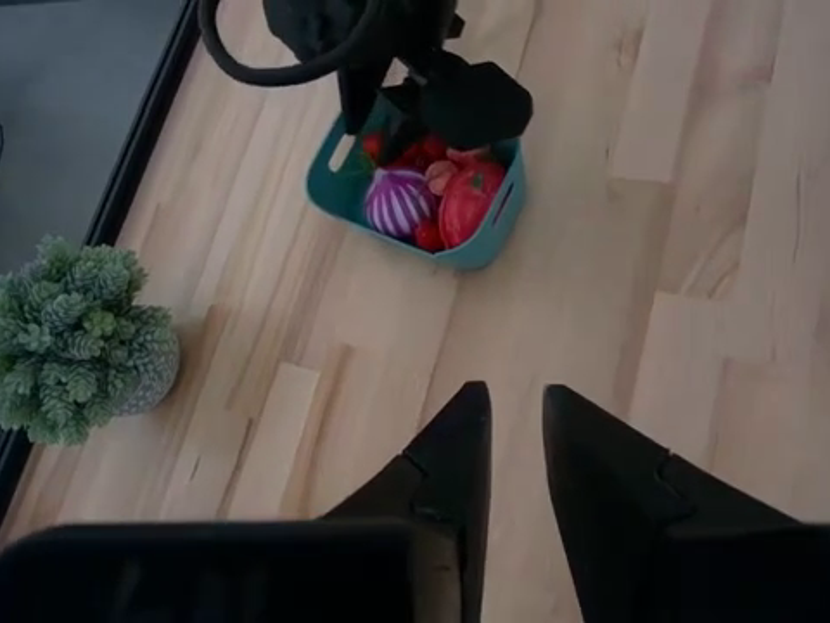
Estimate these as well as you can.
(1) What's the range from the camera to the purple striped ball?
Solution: Looks like 40.7 cm.
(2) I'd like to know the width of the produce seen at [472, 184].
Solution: Roughly 3.3 cm.
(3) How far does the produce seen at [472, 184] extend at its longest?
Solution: Looks like 6.3 cm.
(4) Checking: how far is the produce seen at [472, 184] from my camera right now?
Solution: I'd say 38.6 cm.
